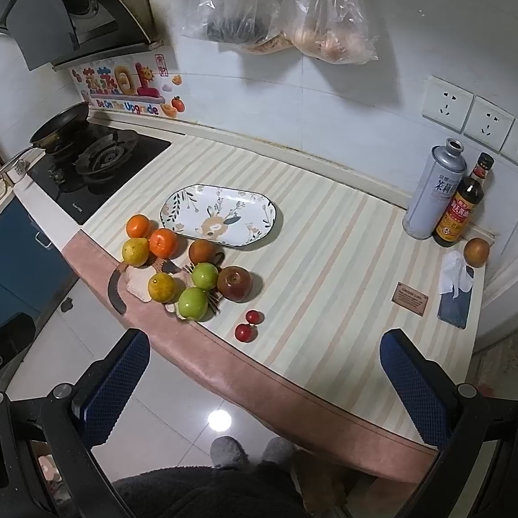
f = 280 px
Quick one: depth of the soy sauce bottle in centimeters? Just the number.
43.3
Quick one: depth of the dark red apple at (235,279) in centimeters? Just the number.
49.7
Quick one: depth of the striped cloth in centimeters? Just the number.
56.2
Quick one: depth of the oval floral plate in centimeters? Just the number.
64.2
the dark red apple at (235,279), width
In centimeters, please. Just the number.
6.4
